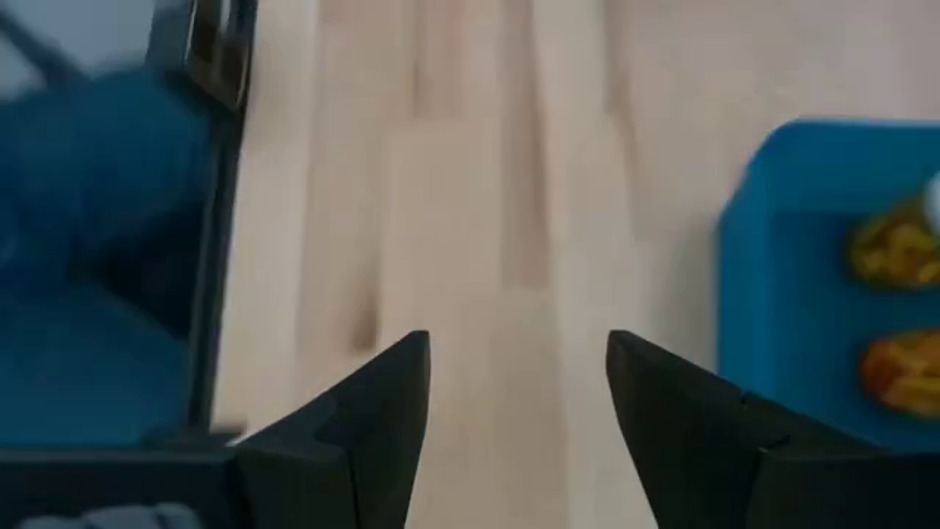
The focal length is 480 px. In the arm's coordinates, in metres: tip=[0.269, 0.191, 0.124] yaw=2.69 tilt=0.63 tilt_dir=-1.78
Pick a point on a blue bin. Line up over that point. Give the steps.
Blue bin: at (833, 169)
Where the gripper would land: (539, 370)
Error right in the picture ≈ 0.129 m
Error up in the picture ≈ 0.082 m
Picture right, in the arm's axes = (cos(yaw), sin(yaw)) = (cos(2.69), sin(2.69)) = (-0.900, 0.436)
Picture up, in the arm's axes = (-sin(yaw), cos(yaw)) = (-0.436, -0.900)
Move = error right × picture right + error up × picture up = 0.129 × (-0.900, 0.436) + 0.082 × (-0.436, -0.900) = (-0.152, -0.018) m
Goal = tip + move = (0.269, 0.191) + (-0.152, -0.018) = (0.117, 0.173) m
Length of the move = √((-0.152)² + (-0.018)²) = 0.153 m
Lined up before moving (within 0.02 m)? 0.153 ≥ 0.02, so no
